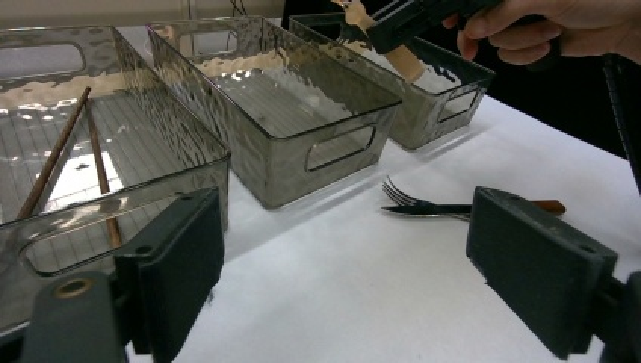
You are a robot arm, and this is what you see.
Prompt: So how far away from us is the spot at (268, 145) in this picture?
Response: 24.4 centimeters

Prompt: Find the depth of the spot at (112, 37).
Response: 35.0 centimeters

Prompt: distance camera the spot at (439, 167)
Response: 38.1 centimeters

Prompt: What depth does the camera see the spot at (389, 153) at?
Response: 38.6 centimeters

Prompt: Report the depth value at the spot at (486, 348).
Response: 22.3 centimeters

